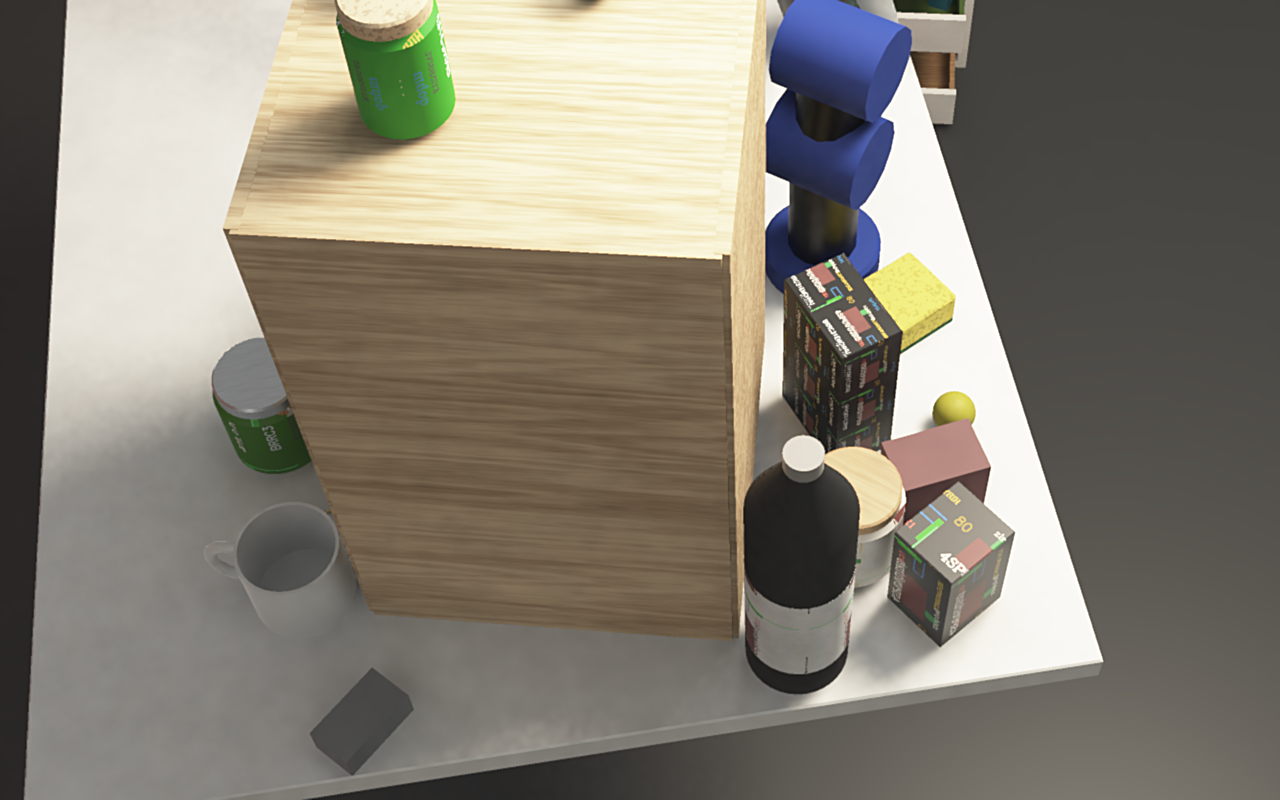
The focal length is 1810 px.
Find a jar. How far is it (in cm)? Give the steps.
Pixel: (257, 409)
Opposite edges: (231, 348), (279, 473)
Size in pixels = sqrt((279 - 231)**2 + (473 - 348)**2) = 134 px
Physical size ~ 12.5 cm
Distance from the camera = focal length * physical size / size in pixels = 1810 * 12.5 / 134 = 168.8 cm
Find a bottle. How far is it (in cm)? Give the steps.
Pixel: (799, 569)
Opposite edges: (744, 565), (855, 565)
Size in pixels = 855 - 744 = 111 px
Physical size ~ 8.5 cm
Distance from the camera = focal length * physical size / size in pixels = 1810 * 8.5 / 111 = 138.6 cm
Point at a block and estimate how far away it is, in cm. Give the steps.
Pixel: (362, 721)
Opposite edges: (329, 756), (394, 685)
Size in pixels = sqrt((394 - 329)**2 + (756 - 685)**2) = 96 px
Physical size ~ 7.9 cm
Distance from the camera = focal length * physical size / size in pixels = 1810 * 7.9 / 96 = 148.9 cm
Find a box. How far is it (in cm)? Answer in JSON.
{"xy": [949, 563], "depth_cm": 145.9}
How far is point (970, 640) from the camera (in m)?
1.545
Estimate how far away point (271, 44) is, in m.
1.997
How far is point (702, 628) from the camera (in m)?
1.544
